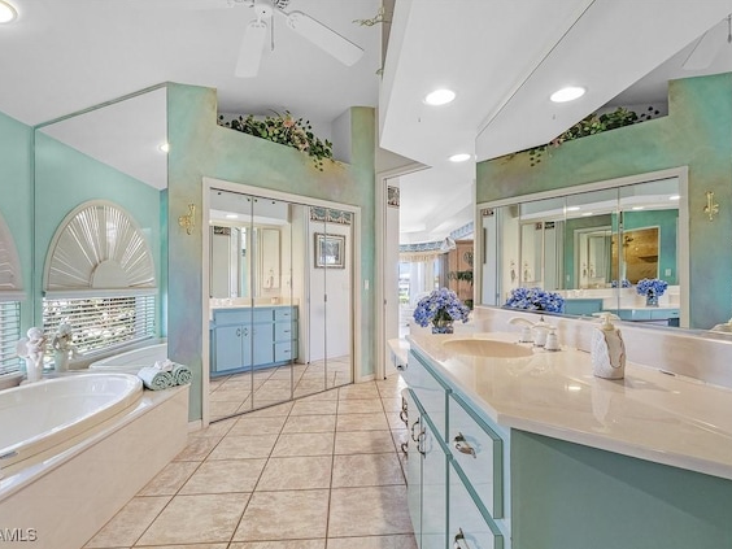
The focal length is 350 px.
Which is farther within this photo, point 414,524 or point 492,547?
point 414,524

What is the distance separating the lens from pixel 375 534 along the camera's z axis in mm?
1654

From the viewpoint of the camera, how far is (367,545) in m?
1.58

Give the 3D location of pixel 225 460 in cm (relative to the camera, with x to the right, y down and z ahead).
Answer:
(-96, 126, 235)

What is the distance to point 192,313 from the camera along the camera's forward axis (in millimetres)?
2806

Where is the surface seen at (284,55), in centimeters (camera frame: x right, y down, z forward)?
(-64, -174, 274)

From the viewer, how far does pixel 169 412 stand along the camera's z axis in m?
2.36

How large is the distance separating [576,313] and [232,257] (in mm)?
2682

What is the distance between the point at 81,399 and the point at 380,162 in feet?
11.4

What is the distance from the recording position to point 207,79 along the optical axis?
110 inches

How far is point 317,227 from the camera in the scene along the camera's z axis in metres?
3.74

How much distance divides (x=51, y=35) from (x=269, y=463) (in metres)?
3.03

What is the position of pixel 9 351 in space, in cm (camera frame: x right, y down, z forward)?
(-267, 57, 257)

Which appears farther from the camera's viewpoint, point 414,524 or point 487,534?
point 414,524

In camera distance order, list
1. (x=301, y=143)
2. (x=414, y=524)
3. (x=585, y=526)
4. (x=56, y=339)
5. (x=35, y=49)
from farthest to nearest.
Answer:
(x=301, y=143) > (x=56, y=339) > (x=35, y=49) > (x=414, y=524) > (x=585, y=526)

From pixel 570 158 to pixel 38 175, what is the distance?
378cm

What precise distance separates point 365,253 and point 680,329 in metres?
3.19

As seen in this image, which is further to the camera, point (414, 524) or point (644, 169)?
point (414, 524)

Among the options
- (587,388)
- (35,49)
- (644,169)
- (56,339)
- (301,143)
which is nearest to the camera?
(587,388)

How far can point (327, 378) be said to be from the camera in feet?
12.8

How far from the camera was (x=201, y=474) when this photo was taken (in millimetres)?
2172

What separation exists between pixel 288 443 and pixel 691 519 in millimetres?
2425

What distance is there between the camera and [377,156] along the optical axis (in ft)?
13.3
